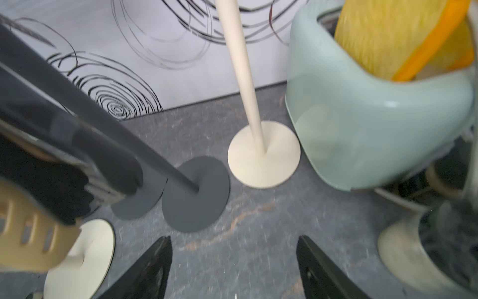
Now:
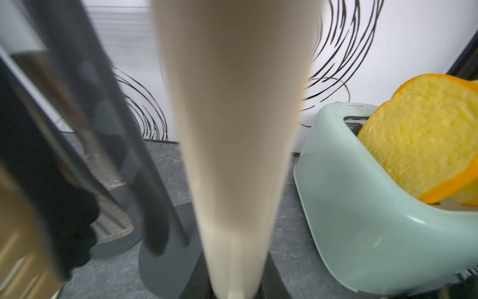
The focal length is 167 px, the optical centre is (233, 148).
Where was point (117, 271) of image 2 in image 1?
[149, 223]
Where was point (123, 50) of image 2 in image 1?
[80, 29]
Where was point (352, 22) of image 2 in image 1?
out of view
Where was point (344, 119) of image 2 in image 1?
[319, 18]
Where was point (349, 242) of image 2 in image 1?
[333, 148]
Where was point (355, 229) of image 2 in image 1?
[335, 133]
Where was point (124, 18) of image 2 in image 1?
out of view
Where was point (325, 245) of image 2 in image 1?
[317, 158]
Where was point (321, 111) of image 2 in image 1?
[294, 19]
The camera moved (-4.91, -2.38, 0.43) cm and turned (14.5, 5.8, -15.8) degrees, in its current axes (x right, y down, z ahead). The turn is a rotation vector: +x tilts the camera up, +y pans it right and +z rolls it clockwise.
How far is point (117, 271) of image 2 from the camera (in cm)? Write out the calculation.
In image 1: (149, 223)
Lens distortion: small, but non-square pixels can throw off triangulation
Depth ≈ 25.5 cm
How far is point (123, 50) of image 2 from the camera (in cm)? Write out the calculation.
In image 1: (80, 29)
Lens distortion: small, but non-square pixels can throw off triangulation
Depth ≈ 38.6 cm
